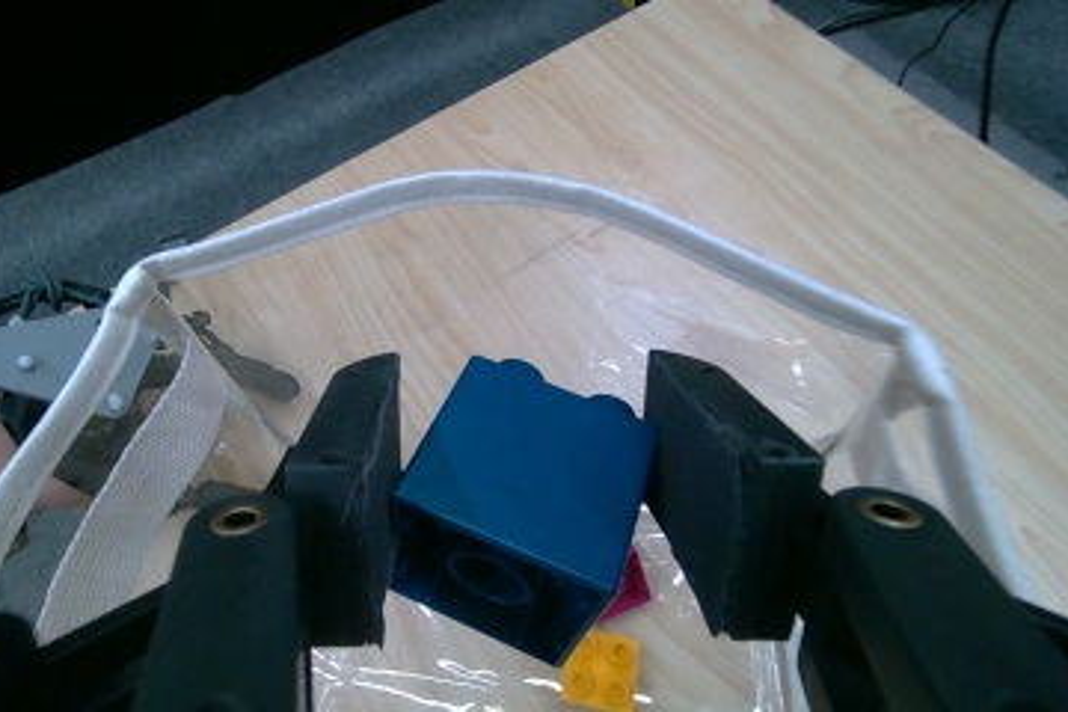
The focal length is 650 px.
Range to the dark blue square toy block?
9.0 cm
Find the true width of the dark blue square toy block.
3.2 cm
